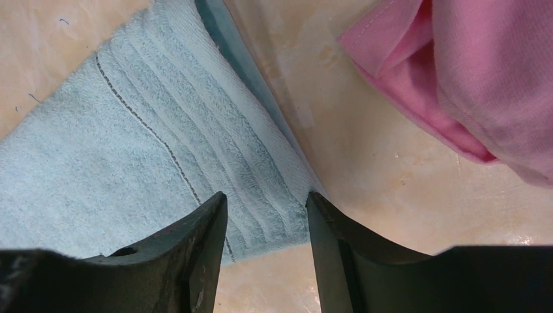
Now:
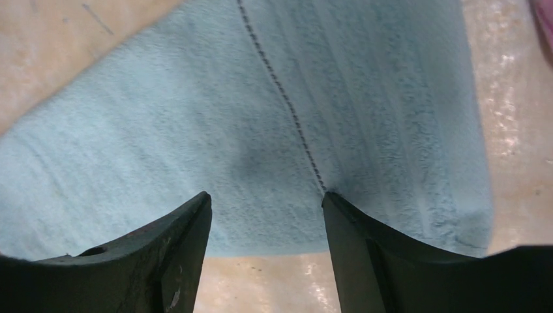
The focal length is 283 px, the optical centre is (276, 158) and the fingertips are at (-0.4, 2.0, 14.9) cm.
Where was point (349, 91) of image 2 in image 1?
[198, 127]
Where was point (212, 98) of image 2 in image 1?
[109, 145]
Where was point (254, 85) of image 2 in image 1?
[132, 131]
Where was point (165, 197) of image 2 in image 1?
[93, 237]
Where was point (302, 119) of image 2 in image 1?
[175, 153]
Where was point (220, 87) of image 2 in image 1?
[109, 136]
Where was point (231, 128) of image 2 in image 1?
[128, 167]
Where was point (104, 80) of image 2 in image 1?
[21, 142]
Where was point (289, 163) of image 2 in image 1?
[175, 190]
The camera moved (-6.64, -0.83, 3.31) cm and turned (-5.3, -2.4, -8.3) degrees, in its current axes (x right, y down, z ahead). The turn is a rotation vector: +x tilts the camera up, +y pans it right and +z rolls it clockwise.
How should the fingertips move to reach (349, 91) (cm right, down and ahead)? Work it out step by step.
Same point in image 1: (198, 127)
Lens distortion: small
Without the rotation = (198, 127) rotated by (5.3, 2.4, 8.3) degrees = (217, 90)
Shift in x = 217 − 349 = -132 px
Pixels from centre = 217 − 276 = -59 px
Depth = (focal length × move right − pixels from centre × move ahead) / shift = (283 × (-6.64) − (-59) × 3.31) / (-132) = (-1879.12 − (-195.29)) / (-132) = -1683.83 / (-132) = 12.8 cm
Right of the camera = (x − centre x) × depth / focal length = (349 − 276) × 12.8 / 283 = 3.3 cm
Down from the camera = (y − centre y) × depth / focal length = (91 − 158) × 12.8 / 283 = -3.0 cm
From the fingertips = (right, down, depth) − fingertips = (3.3, -3.0, 12.8) − (-0.4, 2.0, 14.9) = (3.7, -5.0, -2.1) cm
Between the fingers? no
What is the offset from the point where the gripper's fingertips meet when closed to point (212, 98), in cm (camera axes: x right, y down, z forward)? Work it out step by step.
Same point in image 1: (109, 145)
Lens distortion: small
Without the rotation = (109, 145) rotated by (5.3, 2.4, 8.3) degrees = (128, 96)
Shift in x = 128 − 212 = -84 px
Pixels from centre = 128 − 276 = -148 px
Depth = (focal length × move right − pixels from centre × move ahead) / shift = (283 × (-6.64) − (-148) × 3.31) / (-84) = (-1879.12 − (-489.88)) / (-84) = -1389.24 / (-84) = 16.5 cm
Right of the camera = (x − centre x) × depth / focal length = (212 − 276) × 16.5 / 283 = -3.7 cm
Down from the camera = (y − centre y) × depth / focal length = (98 − 158) × 16.5 / 283 = -3.5 cm
From the fingertips = (right, down, depth) − fingertips = (-3.7, -3.5, 16.5) − (-0.4, 2.0, 14.9) = (-3.3, -5.5, 1.6) cm
Between the fingers? no
